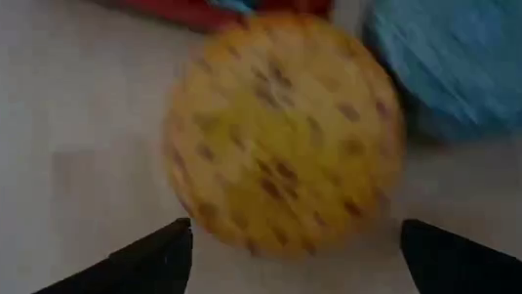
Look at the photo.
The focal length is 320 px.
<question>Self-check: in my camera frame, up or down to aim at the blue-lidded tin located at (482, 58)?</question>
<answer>Head up to aim at the blue-lidded tin located at (482, 58).</answer>
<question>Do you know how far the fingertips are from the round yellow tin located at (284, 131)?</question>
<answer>About 47 millimeters from the round yellow tin located at (284, 131).</answer>
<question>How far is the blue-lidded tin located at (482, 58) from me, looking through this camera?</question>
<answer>I'd estimate 69 millimeters.</answer>
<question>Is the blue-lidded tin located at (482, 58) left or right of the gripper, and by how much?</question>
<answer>Looks like 37 millimeters right.</answer>
